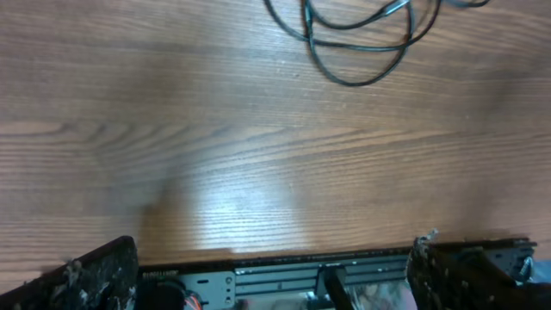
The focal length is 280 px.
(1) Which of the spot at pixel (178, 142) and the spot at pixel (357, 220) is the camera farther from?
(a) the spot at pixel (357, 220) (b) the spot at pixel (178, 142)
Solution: (a)
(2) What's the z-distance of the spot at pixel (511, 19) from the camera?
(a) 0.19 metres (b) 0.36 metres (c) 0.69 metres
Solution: (b)
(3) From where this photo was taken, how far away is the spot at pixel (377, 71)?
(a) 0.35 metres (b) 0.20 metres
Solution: (a)
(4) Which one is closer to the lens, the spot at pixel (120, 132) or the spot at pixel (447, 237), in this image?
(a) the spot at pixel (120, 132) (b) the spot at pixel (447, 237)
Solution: (a)
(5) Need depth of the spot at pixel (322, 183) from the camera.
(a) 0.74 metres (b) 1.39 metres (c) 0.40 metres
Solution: (c)
